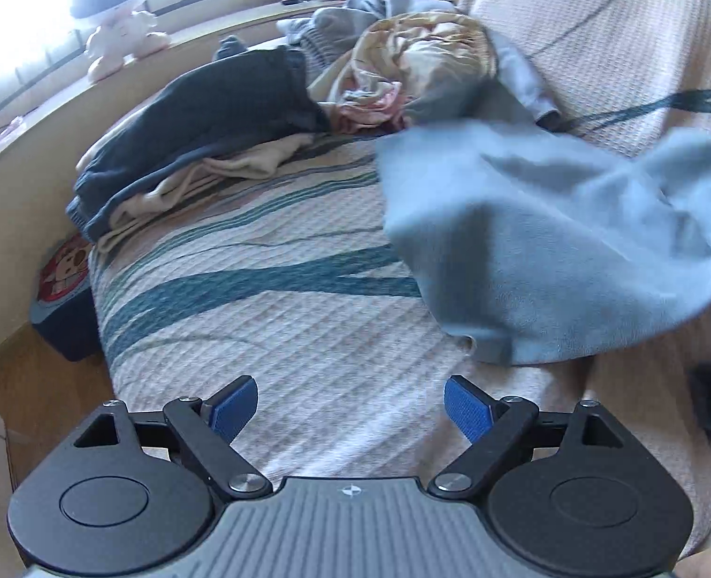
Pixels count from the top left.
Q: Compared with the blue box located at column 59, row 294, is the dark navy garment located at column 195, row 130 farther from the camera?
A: no
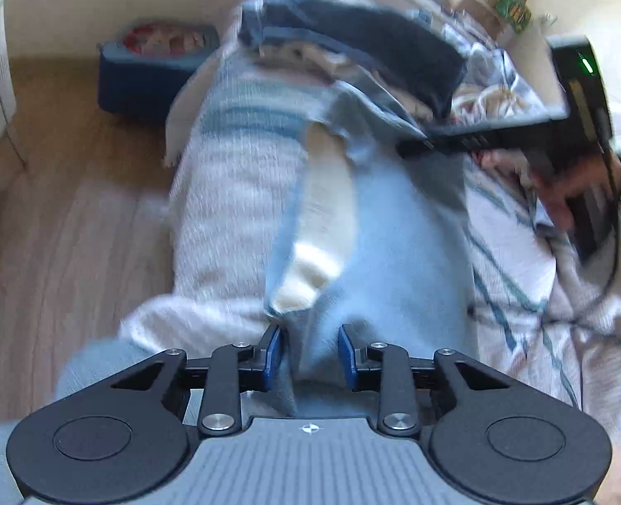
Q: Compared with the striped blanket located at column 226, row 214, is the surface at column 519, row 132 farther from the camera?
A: no
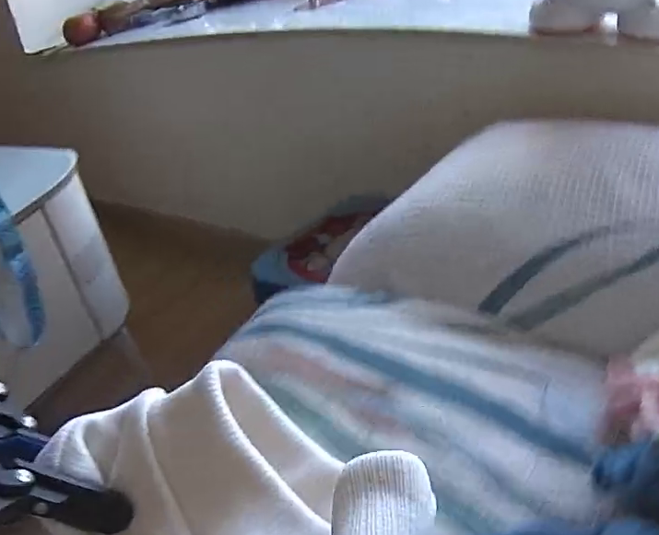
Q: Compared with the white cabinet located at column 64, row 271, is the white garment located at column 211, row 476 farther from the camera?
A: no
